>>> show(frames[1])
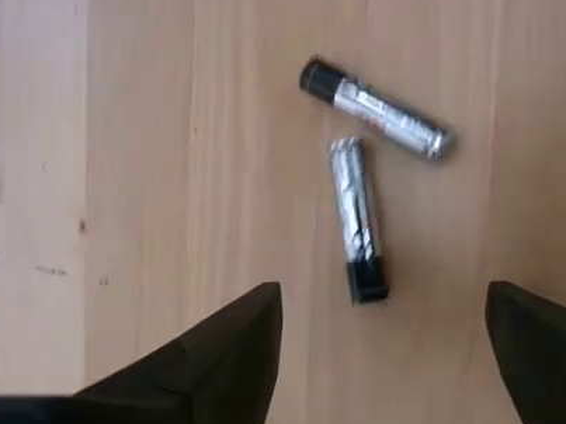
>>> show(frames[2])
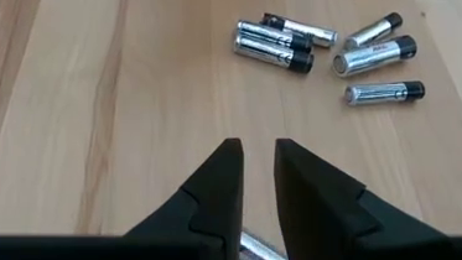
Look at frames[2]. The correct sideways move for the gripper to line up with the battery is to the right.
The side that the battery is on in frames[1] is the right.
